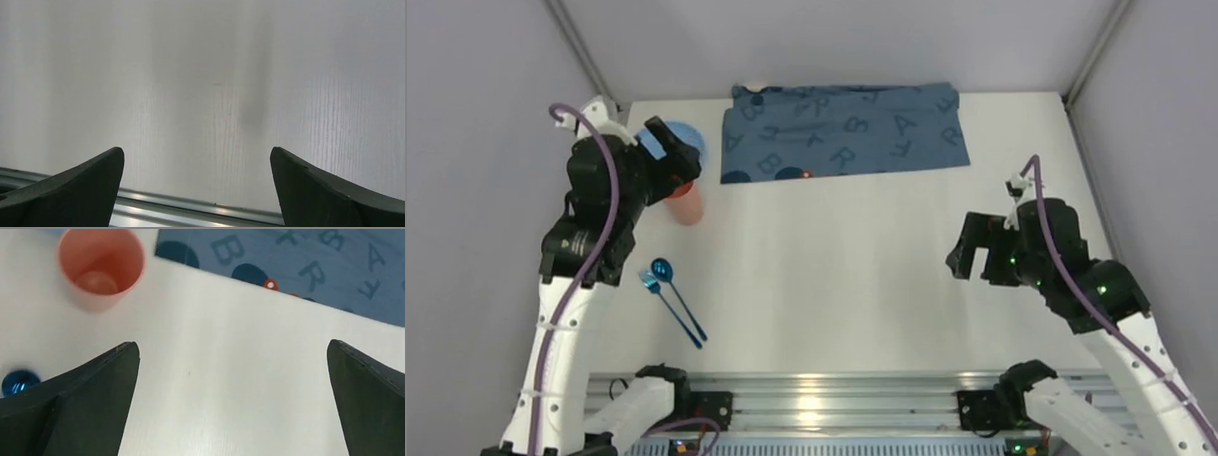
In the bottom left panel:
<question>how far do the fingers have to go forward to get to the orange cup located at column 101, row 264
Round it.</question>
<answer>Around 24 cm forward.</answer>
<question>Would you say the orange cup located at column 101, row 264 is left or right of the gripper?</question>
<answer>Hmm, left.</answer>
